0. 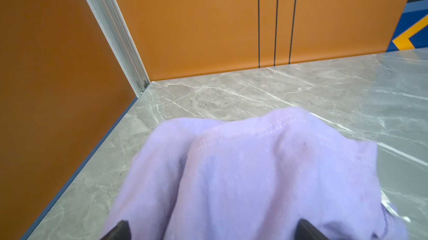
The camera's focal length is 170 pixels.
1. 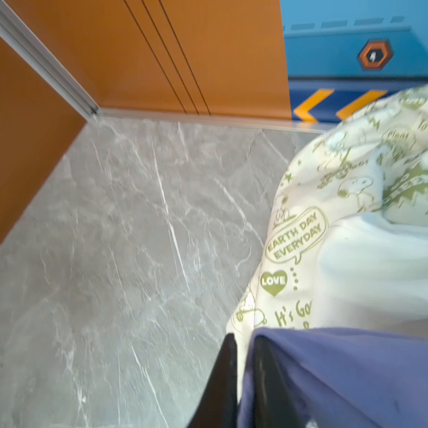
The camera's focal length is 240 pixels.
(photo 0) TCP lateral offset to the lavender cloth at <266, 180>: right: 3.4 cm
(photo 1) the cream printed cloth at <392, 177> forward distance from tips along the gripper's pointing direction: 19.1 cm
